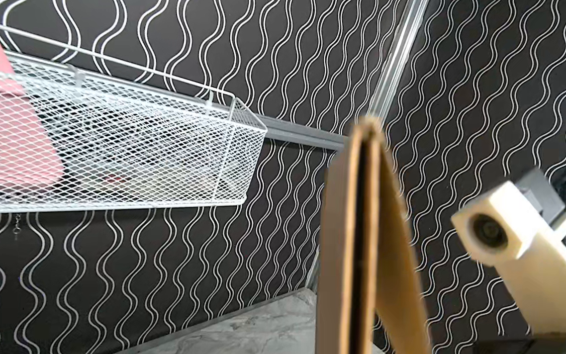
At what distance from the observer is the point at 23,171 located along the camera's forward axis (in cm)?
30.8

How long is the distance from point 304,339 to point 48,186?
56.9 cm

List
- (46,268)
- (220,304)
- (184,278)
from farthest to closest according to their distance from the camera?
(220,304), (184,278), (46,268)

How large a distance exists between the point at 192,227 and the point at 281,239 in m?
0.245

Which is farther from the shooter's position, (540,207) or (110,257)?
(110,257)

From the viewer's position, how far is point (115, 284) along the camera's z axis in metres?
0.572

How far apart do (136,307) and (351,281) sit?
618 mm

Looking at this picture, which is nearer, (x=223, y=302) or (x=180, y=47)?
(x=180, y=47)

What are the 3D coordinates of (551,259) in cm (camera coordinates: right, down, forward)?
(13.2, 3.8, 14.1)

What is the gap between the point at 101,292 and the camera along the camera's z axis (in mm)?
560

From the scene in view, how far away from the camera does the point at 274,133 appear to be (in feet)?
2.055

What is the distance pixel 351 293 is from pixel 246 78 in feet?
1.808

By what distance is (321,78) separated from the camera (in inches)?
27.99

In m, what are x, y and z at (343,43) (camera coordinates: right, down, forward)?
(0.132, -0.260, 0.713)

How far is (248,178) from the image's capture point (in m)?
0.479

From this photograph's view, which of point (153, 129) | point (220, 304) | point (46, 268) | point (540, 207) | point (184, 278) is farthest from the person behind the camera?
point (220, 304)

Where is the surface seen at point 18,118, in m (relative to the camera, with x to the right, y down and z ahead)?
(-0.195, -0.039, 0.300)

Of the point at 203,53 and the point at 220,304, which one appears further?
the point at 220,304

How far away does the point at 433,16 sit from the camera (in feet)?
2.541

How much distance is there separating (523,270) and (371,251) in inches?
5.04

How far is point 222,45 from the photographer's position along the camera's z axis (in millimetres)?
549

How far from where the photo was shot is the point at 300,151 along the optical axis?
2.459 feet

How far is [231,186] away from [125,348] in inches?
14.70
